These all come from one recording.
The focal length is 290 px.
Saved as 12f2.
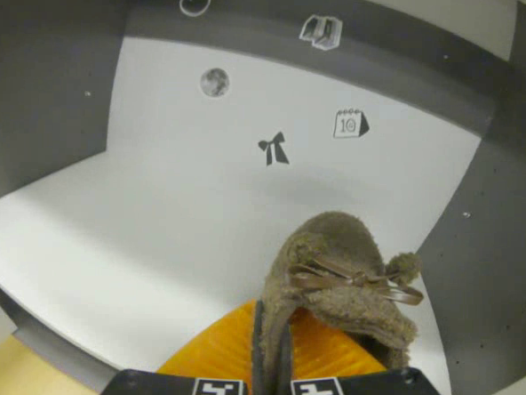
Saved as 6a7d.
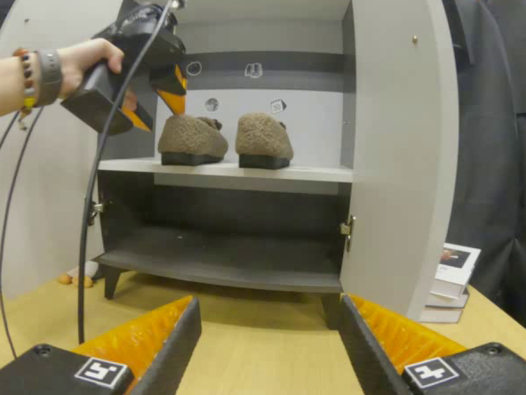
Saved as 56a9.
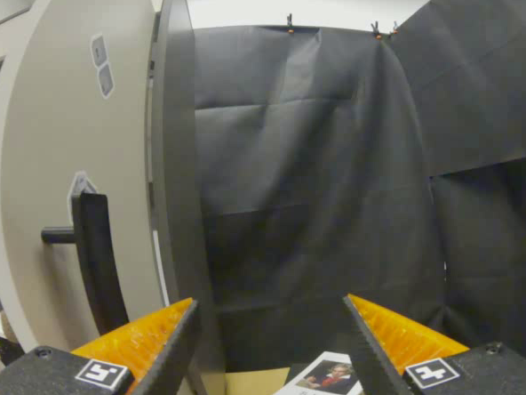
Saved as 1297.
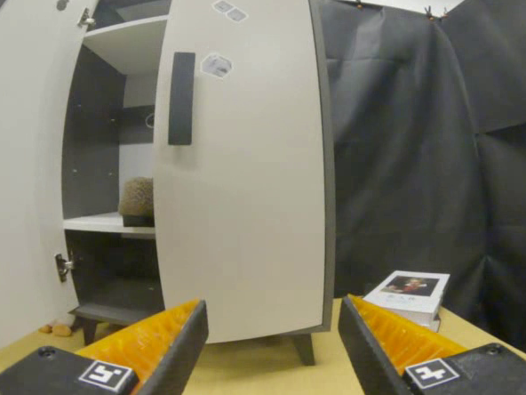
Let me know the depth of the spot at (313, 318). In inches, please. 17.3 in.
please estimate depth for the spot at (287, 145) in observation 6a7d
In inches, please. 16.7 in.
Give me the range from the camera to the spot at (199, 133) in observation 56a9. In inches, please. 34.1 in.
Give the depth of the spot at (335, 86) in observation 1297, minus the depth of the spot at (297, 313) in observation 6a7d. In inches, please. 17.2 in.
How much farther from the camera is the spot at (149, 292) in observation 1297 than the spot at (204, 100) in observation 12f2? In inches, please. 9.3 in.
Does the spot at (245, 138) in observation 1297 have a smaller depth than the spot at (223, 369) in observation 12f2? No.
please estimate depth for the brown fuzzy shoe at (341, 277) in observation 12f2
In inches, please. 4.9 in.
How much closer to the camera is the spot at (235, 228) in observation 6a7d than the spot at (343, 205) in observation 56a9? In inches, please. 7.7 in.
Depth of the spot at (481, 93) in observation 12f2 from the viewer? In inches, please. 9.3 in.
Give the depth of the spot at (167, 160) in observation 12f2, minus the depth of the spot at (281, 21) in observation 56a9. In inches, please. -21.8 in.
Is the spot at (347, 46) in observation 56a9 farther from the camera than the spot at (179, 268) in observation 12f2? Yes.
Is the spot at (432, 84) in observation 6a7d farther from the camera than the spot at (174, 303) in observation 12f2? No.
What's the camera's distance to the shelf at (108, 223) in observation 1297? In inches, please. 17.8 in.
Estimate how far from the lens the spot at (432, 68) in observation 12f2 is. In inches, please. 9.6 in.
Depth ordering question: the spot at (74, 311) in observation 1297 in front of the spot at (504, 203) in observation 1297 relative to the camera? Yes.
